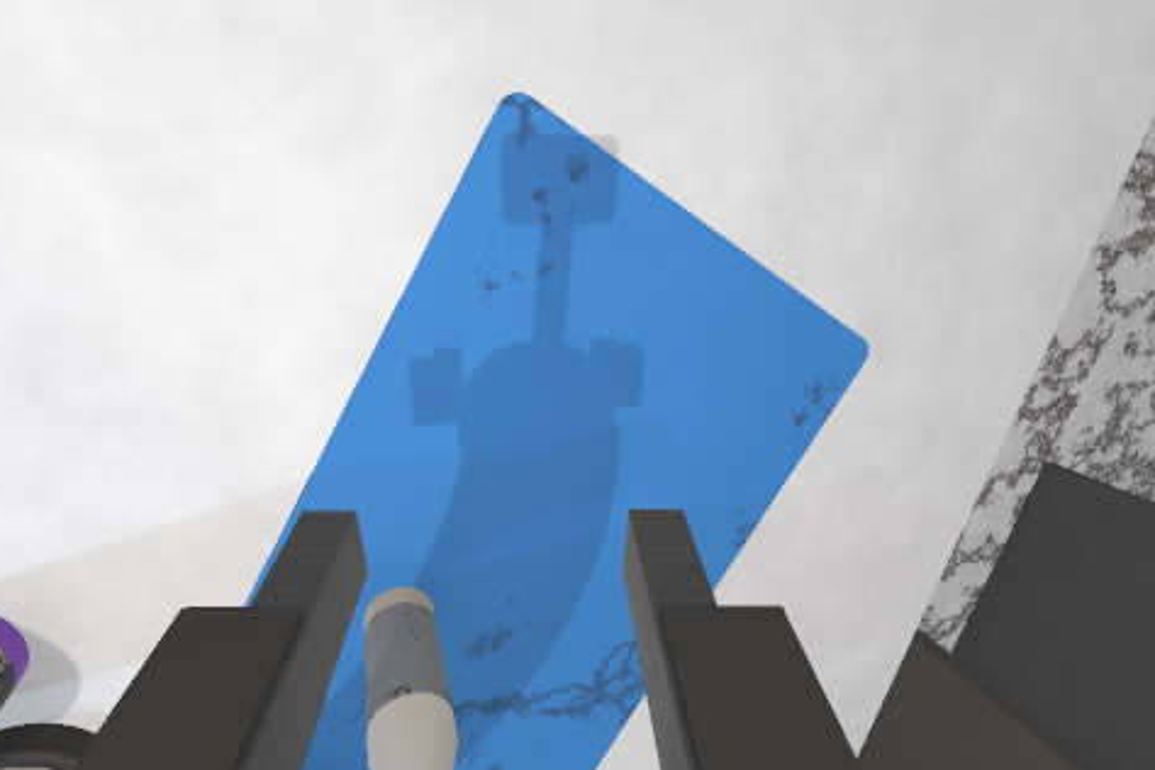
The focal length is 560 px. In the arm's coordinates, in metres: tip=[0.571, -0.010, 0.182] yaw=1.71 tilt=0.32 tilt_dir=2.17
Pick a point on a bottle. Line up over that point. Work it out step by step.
Bottle: at (410, 722)
Spot straight below the gripper: (416, 345)
Gap right in the picture: about -0.025 m
Gap up in the picture: about -0.161 m
Picture right, in the arm's axes = (cos(yaw), sin(yaw)) = (cos(1.71), sin(1.71)) = (-0.139, 0.990)
Picture up, in the arm's axes = (-sin(yaw), cos(yaw)) = (-0.990, -0.139)
Move = gap right * picture right + gap up * picture up = -0.025 * (-0.139, 0.990) + (-0.161) * (-0.990, -0.139) = (0.163, -0.002) m
Target = tip + move = (0.571, -0.010) + (0.163, -0.002) = (0.734, -0.012) m
Length of the move = sqrt(0.163^2 + (-0.002)^2) = 0.163 m
Lined up already (within 0.02 m)? 0.163 >= 0.02, so no
